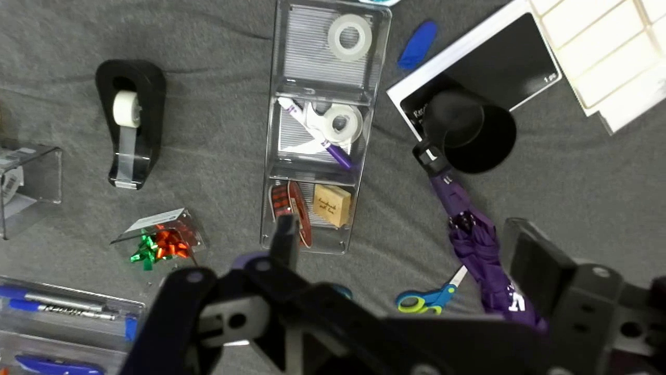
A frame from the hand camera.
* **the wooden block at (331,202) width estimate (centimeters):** 5.2
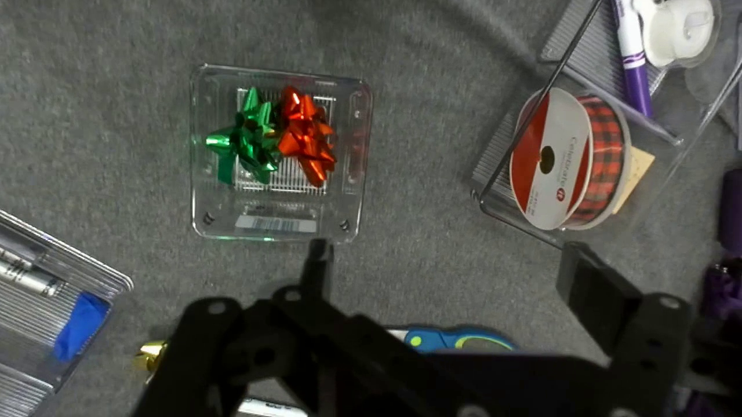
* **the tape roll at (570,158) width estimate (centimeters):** 8.1
